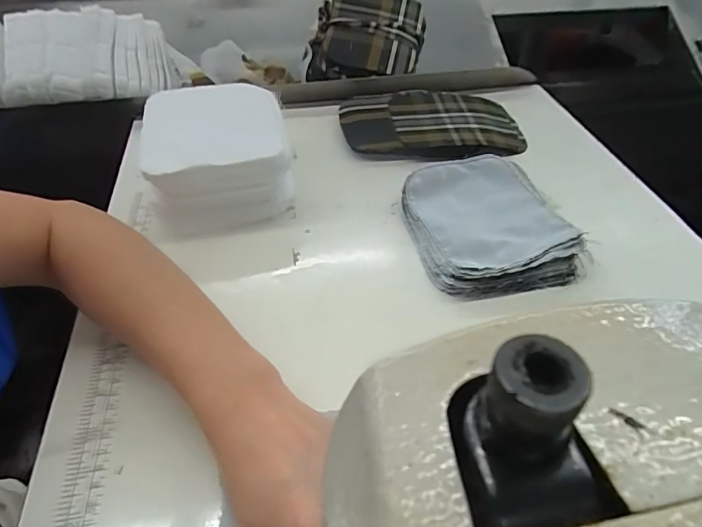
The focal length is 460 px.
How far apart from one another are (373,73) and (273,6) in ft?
1.307

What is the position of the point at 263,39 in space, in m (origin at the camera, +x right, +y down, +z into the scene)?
(-0.160, -0.410, 0.862)

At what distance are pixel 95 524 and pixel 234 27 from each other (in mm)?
824

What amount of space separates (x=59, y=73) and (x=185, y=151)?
0.641 feet

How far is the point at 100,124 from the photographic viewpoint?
573mm

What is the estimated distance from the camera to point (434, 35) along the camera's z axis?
957 mm

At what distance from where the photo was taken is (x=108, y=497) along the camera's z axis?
10.13 inches

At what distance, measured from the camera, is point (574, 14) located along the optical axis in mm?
907

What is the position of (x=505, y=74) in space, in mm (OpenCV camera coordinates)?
(212, -256, 627)

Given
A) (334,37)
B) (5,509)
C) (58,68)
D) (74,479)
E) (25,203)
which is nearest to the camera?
(74,479)

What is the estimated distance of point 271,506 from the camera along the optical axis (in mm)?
207

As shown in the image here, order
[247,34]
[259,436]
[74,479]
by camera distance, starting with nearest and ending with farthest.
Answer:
[259,436]
[74,479]
[247,34]

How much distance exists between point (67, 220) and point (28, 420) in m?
0.966

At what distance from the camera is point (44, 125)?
56.8 cm

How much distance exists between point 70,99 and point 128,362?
1.287 ft

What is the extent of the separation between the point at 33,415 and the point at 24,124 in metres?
0.774

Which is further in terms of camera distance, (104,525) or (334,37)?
(334,37)

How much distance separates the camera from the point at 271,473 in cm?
21.7

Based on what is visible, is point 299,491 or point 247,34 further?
point 247,34

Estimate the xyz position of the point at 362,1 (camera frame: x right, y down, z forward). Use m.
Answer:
(0.018, -0.387, 0.692)

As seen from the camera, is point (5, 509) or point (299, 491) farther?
point (5, 509)

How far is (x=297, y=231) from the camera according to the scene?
0.430 m

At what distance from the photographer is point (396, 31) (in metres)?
0.665
